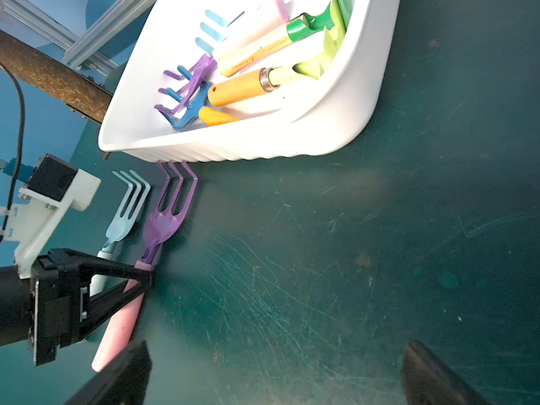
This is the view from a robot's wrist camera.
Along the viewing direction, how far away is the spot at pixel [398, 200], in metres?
0.179m.
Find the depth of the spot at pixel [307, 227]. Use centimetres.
21.3cm.
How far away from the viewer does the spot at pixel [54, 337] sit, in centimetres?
21.7cm.
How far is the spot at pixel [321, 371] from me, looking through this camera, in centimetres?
17.2cm.
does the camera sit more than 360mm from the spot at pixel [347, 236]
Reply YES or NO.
NO.
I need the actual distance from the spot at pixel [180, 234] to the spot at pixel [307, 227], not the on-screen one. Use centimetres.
15.7cm.
